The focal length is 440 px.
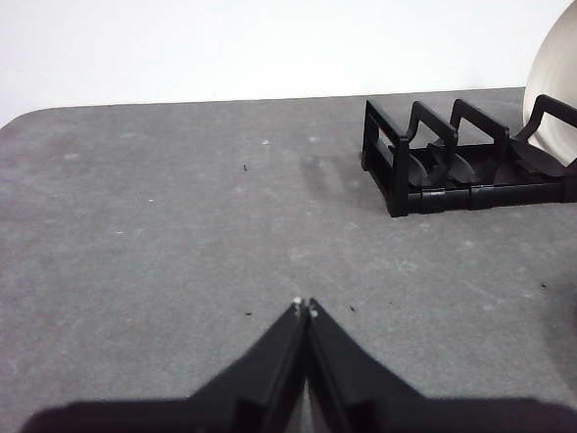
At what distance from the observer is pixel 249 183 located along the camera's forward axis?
48.3 centimetres

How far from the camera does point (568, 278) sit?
335 millimetres

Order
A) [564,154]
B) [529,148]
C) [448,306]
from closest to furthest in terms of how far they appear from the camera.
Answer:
[448,306] < [564,154] < [529,148]

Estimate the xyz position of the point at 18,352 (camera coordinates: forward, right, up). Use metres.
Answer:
(0.284, -0.169, -0.085)

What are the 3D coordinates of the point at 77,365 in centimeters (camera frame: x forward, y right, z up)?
(27.5, -12.7, -9.1)

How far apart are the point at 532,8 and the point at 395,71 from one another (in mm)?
246

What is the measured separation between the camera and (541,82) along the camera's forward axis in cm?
50.6

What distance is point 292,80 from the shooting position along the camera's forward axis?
2.492 ft

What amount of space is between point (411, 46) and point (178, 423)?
2.618 feet

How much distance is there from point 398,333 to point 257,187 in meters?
0.239

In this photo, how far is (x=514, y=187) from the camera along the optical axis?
16.81 inches

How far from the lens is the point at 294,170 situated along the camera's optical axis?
50.9cm

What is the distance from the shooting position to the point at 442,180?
0.432 m

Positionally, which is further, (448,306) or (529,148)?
(529,148)

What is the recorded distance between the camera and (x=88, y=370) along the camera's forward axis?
0.271 meters

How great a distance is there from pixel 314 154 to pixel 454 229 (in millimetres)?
212

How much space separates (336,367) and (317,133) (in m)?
0.544

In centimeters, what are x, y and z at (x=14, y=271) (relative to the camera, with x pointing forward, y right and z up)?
(35.5, -21.3, -4.3)

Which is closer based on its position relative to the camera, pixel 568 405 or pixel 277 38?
pixel 568 405

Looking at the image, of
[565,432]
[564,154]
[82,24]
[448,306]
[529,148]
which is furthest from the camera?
[82,24]

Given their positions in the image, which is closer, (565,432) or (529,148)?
(565,432)

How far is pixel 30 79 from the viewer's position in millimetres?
706

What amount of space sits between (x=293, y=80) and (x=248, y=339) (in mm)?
565
